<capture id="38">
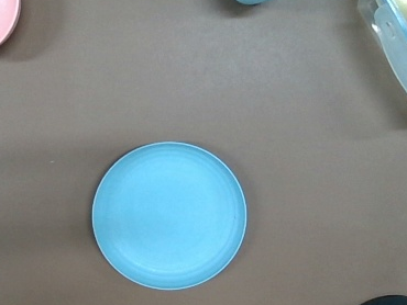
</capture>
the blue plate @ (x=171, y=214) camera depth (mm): 572
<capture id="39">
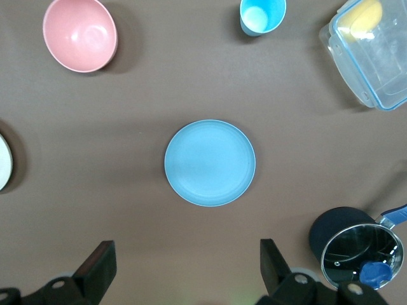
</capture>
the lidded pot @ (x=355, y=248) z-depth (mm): 555
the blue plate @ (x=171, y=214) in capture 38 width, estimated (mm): 205
